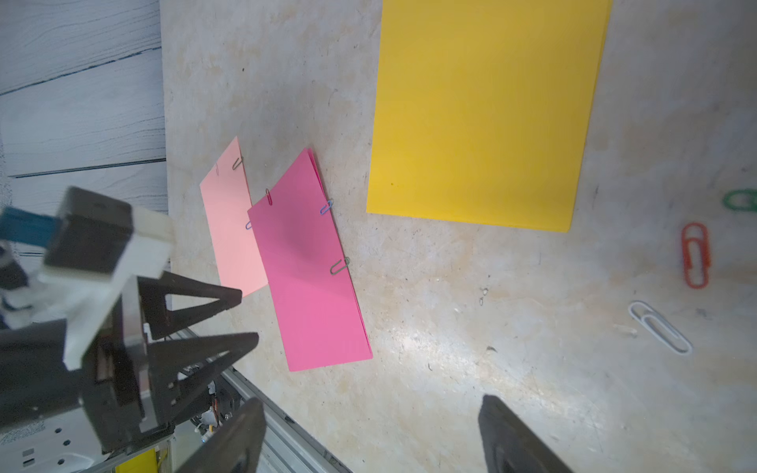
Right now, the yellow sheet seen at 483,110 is 16.9 cm from the gripper tips.
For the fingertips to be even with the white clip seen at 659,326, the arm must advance 3.8 cm.
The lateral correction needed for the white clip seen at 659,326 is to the right.
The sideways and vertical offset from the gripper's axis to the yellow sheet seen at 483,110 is 6.8 cm right and 8.7 cm up.
